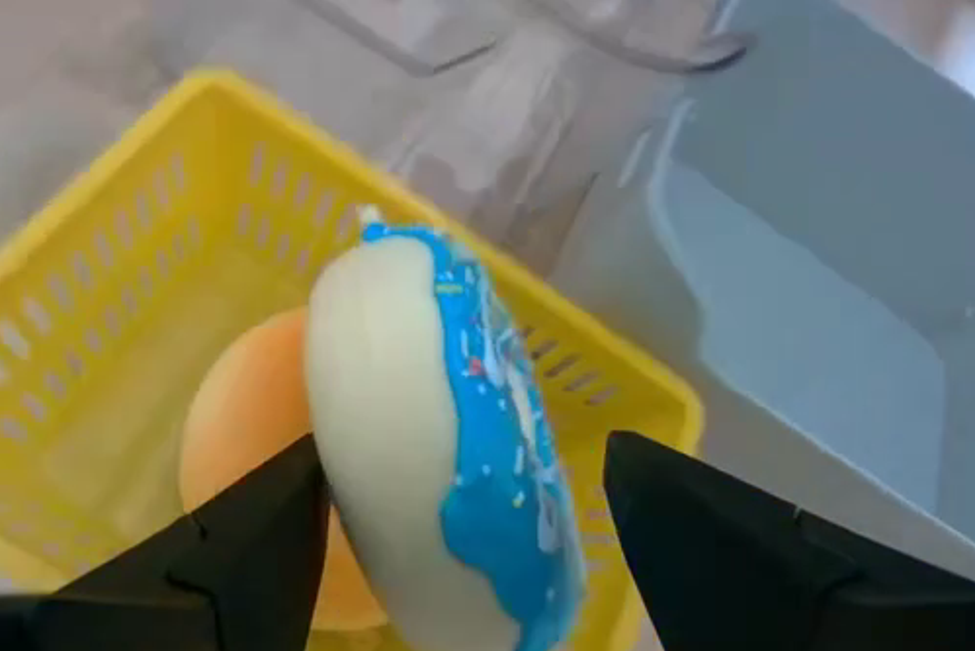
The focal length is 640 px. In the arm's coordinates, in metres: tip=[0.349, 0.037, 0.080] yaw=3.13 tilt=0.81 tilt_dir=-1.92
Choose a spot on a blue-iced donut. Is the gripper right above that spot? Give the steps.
Blue-iced donut: at (432, 464)
Where the gripper would land: (466, 453)
Error right in the image ≈ -0.015 m
Error up in the image ≈ -0.008 m
Image right, in the arm's axes = (cos(yaw), sin(yaw)) = (cos(3.13), sin(3.13)) = (-1.000, 0.012)
Image up, in the arm's axes = (-sin(yaw), cos(yaw)) = (-0.012, -1.000)
Move = error right · image right + error up · image up = -0.015 · (-1.000, 0.012) + (-0.008) · (-0.012, -1.000) = (0.015, 0.008) m
Target = tip + move = (0.349, 0.037) + (0.015, 0.008) = (0.364, 0.045) m
Length of the move = √(0.015² + 0.008²) = 0.017 m
Lined up (within 0.02 m)? 0.017 < 0.02, so yes
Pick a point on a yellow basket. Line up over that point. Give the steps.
Yellow basket: at (34, 393)
Where the gripper would land: (466, 453)
Error right in the image ≈ -0.082 m
Error up in the image ≈ 0.022 m
Image right, in the arm's axes = (cos(yaw), sin(yaw)) = (cos(3.13), sin(3.13)) = (-1.000, 0.012)
Image up, in the arm's axes = (-sin(yaw), cos(yaw)) = (-0.012, -1.000)
Move = error right · image right + error up · image up = -0.082 · (-1.000, 0.012) + 0.022 · (-0.012, -1.000) = (0.082, -0.023) m
Target = tip + move = (0.349, 0.037) + (0.082, -0.023) = (0.431, 0.014) m
Length of the move = √(0.082² + (-0.023)²) = 0.085 m
Lined up before moving (within 0.02 m)? 0.085 ≥ 0.02, so no
